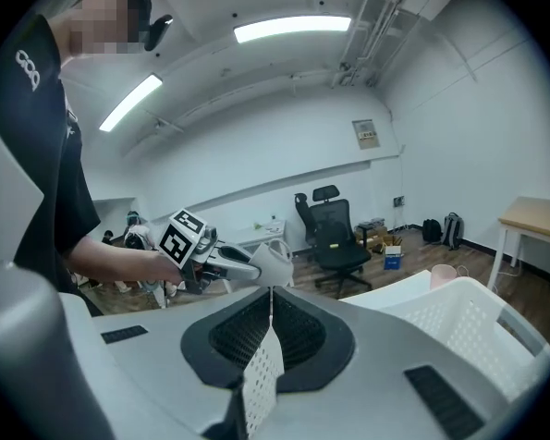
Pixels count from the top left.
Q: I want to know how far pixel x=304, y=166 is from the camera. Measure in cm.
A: Approx. 225.9cm
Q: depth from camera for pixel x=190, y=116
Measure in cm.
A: Approx. 200.7cm
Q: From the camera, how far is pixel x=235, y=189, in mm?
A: Approx. 2428mm
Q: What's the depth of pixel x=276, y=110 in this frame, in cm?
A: Approx. 211.6cm
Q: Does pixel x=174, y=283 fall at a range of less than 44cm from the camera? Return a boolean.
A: True
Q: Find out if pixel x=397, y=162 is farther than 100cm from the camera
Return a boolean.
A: True
